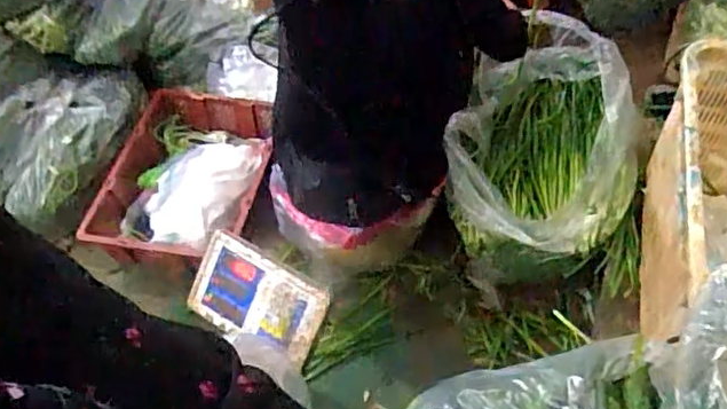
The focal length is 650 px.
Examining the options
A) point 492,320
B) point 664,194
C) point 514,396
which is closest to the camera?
point 514,396

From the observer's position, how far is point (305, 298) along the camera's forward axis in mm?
1031

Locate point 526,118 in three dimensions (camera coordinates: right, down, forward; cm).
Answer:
(38.4, -20.2, 152.4)

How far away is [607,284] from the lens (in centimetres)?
135.3

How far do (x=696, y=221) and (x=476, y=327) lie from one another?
1.907 ft

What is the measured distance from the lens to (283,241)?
1444 millimetres

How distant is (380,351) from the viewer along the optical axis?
145.5 centimetres

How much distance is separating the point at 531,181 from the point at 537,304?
274 millimetres

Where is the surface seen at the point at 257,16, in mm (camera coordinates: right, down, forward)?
(-284, -503, 1767)

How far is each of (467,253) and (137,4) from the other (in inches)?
39.78

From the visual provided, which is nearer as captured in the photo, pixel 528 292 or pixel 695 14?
pixel 528 292

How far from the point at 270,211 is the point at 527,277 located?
1.923ft

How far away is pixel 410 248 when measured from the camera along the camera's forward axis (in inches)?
56.77

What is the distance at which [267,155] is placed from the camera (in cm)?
151.5

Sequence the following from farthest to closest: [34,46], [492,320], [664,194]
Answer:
[34,46] > [492,320] > [664,194]

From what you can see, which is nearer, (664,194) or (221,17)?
(664,194)

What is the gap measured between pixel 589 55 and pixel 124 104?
1.121 m

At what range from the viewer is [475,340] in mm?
1449

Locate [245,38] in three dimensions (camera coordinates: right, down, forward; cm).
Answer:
(-30.9, -43.6, 173.5)

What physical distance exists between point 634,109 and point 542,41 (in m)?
0.277

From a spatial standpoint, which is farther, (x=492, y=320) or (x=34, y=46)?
(x=34, y=46)

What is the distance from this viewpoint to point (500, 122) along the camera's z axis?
4.937ft

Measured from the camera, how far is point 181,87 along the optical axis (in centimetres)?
165.5
